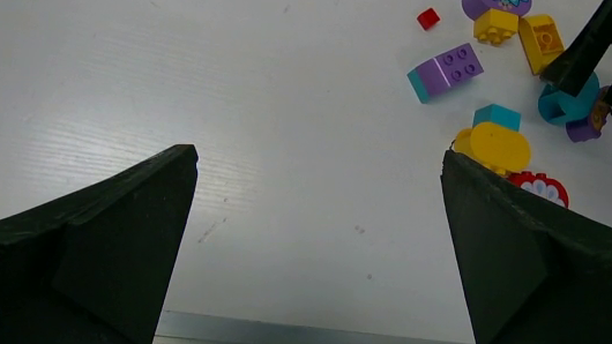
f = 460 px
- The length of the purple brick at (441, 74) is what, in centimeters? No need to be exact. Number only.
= 6
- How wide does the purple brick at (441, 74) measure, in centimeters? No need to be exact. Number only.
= 3
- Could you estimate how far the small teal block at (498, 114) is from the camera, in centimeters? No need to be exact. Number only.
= 42
